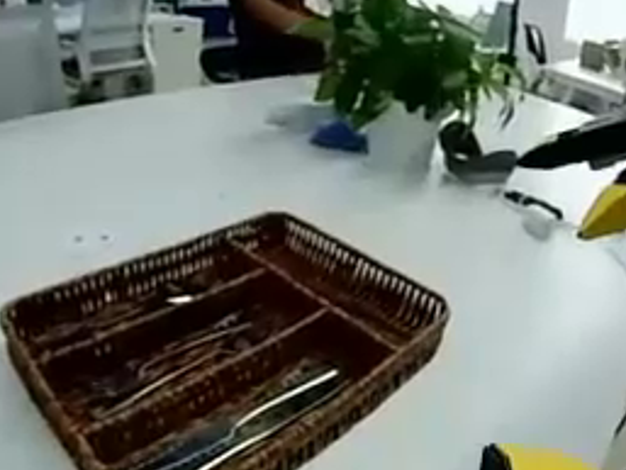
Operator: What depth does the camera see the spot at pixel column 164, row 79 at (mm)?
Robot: Somewhere near 2897 mm.
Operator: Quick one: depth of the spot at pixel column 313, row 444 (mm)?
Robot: 362 mm or so.
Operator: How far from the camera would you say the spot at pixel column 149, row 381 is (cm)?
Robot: Roughly 39.7 cm.
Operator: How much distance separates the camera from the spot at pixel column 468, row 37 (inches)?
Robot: Estimated at 30.8 in.
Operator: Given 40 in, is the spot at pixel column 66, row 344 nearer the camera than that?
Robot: Yes
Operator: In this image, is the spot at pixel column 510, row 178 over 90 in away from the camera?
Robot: No
